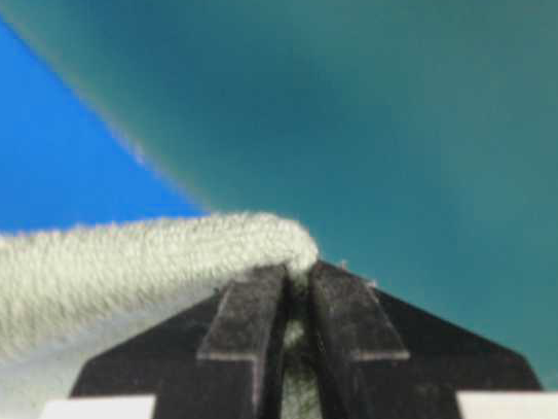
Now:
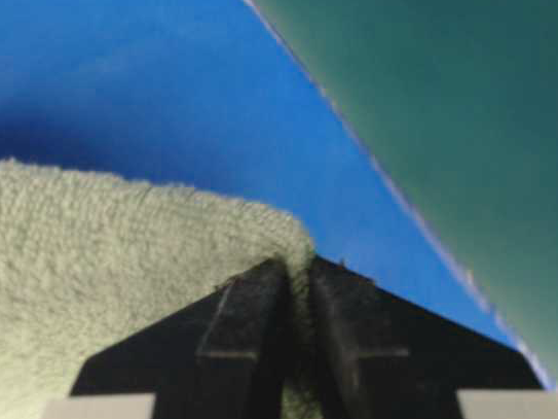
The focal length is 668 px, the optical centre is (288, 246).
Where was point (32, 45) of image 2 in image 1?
[34, 206]
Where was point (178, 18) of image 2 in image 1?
[108, 188]
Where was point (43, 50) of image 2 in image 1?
[39, 208]
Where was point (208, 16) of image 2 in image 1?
[123, 186]
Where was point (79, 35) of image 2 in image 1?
[57, 200]
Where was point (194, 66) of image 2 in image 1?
[118, 209]
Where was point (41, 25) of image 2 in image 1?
[38, 196]
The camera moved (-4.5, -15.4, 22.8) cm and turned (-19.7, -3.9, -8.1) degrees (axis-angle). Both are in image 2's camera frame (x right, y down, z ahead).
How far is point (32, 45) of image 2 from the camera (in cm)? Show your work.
Same point in image 1: (34, 206)
Lens distortion: small
Without the rotation = (34, 206) rotated by (19.7, 3.9, 8.1) degrees = (90, -71)
Parallax in y = -71 − 45 = -116 px
Pixels from centre = -71 − 246 = -317 px
Depth = (focal length × move down − pixels from centre × move ahead) / parallax = (668 × (-15.4) − (-317) × 22.8) / (-116) = (-10287.2 − (-7227.6)) / (-116) = -3059.6 / (-116) = 26.4 cm
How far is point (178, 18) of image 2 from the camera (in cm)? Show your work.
Same point in image 1: (108, 188)
Lens distortion: small
Without the rotation = (108, 188) rotated by (19.7, 3.9, 8.1) degrees = (169, -82)
Parallax in y = -82 − 18 = -100 px
Pixels from centre = -82 − 246 = -328 px
Depth = (focal length × move down − pixels from centre × move ahead) / parallax = (668 × (-15.4) − (-328) × 22.8) / (-100) = (-10287.2 − (-7478.4)) / (-100) = -2808.8 / (-100) = 28.1 cm
